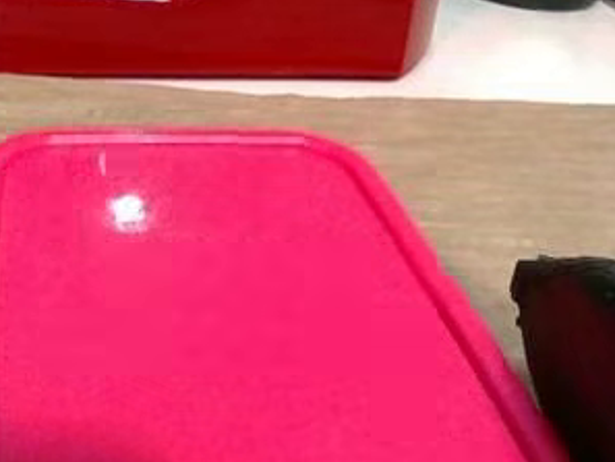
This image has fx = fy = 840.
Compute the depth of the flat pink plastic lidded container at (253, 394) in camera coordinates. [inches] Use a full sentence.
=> The flat pink plastic lidded container at (253, 394) has a depth from the camera of 4.0 inches.
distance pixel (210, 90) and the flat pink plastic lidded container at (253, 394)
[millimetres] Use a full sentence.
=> Measured point to point, pixel (210, 90) and the flat pink plastic lidded container at (253, 394) are 236 millimetres apart.
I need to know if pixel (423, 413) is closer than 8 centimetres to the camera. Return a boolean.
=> false
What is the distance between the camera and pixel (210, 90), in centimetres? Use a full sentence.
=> The camera is separated from pixel (210, 90) by 32.2 centimetres.
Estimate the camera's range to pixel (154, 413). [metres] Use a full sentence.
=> The camera sees pixel (154, 413) at a depth of 0.095 metres.
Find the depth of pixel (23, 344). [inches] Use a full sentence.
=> From the lens, pixel (23, 344) is about 3.9 inches away.
